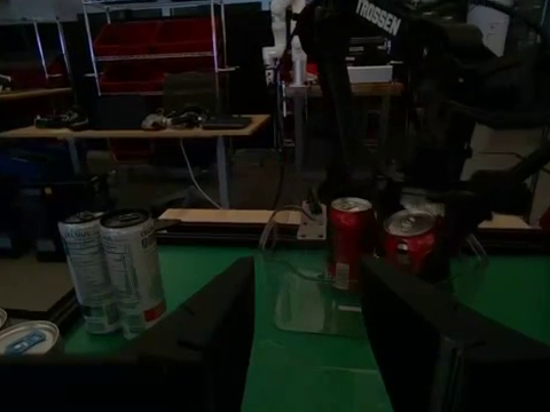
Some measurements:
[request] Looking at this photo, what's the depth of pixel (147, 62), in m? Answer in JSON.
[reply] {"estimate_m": 3.28}
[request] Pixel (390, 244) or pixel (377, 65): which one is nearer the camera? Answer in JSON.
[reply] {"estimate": "pixel (390, 244)"}
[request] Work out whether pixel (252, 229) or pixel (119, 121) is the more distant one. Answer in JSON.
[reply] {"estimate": "pixel (119, 121)"}
